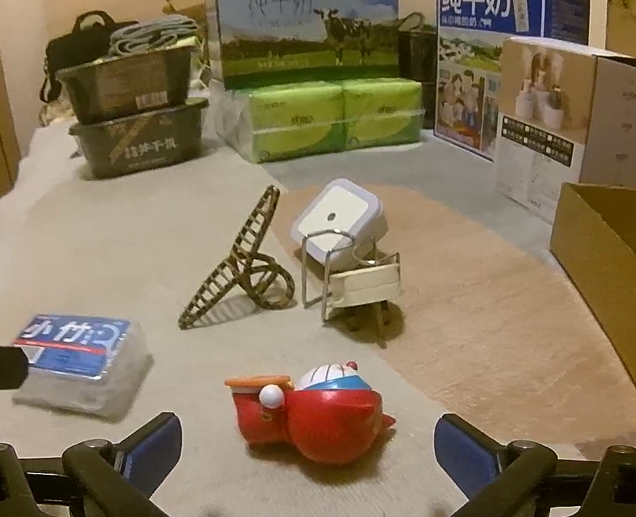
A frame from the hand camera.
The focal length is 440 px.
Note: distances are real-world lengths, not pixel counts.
<question>Measure the spot at pixel (476, 371) to the spot at pixel (65, 498), straight line. Reply in plain English.</question>
<answer>Somewhere around 8.8 inches.</answer>
<question>Need to know if the spot at pixel (403, 203) is further from the camera than the spot at pixel (65, 498). Yes or no?</question>
<answer>Yes.</answer>
<question>Hey, which is nearer the camera, the spot at pixel (19, 122) or the spot at pixel (185, 319)? Reply in plain English.</question>
<answer>That would be the spot at pixel (185, 319).</answer>
<question>What is the depth value of the spot at pixel (46, 44)? Reply in plain English.</question>
<answer>Depth: 50.5 inches.</answer>
<question>depth from camera for the spot at pixel (129, 301)
Reply in plain English.</question>
<answer>Maybe 12.3 inches.</answer>
<question>How far are the spot at pixel (403, 203) and the spot at pixel (46, 44) from each other? Reply in plain English.</question>
<answer>About 60.5 inches.</answer>
<question>How far is the spot at pixel (129, 301) from the spot at pixel (185, 319)? Reply in plain English.</question>
<answer>I'd say 2.5 inches.</answer>
